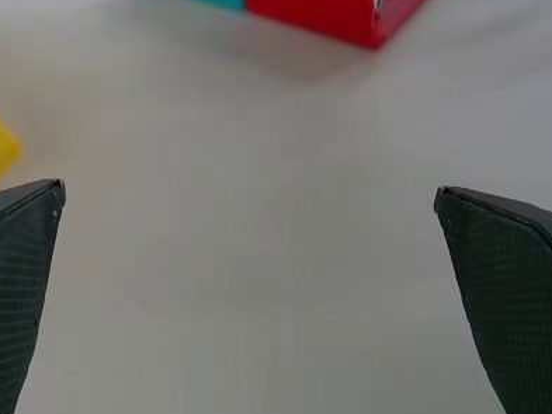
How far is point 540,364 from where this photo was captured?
77mm

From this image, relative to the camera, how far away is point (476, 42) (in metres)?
0.27

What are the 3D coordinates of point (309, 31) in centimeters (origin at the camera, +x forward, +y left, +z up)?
(28.8, -1.7, 9.2)

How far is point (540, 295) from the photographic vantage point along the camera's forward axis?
77 mm

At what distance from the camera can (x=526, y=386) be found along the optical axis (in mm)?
80

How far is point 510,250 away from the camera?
0.08 meters

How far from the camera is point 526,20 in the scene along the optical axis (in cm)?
27.7

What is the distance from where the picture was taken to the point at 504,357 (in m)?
0.09

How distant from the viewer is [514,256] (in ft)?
0.27

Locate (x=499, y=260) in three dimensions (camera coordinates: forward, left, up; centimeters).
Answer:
(8.7, -3.3, -0.8)

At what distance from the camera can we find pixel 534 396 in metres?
0.08

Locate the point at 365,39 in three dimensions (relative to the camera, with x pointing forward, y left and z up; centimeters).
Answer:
(26.8, -4.3, 8.1)
